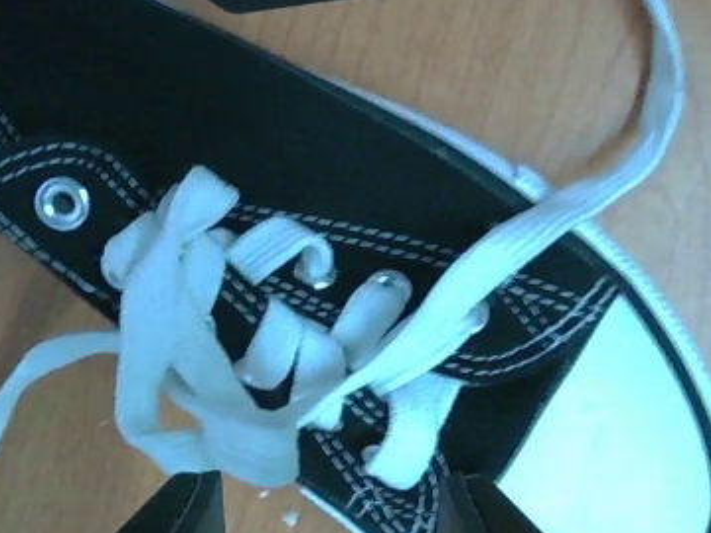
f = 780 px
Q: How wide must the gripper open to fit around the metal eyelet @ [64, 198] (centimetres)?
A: 1.0 cm
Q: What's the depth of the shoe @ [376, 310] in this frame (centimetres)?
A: 15.6 cm
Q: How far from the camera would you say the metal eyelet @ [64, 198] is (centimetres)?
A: 14.5 cm
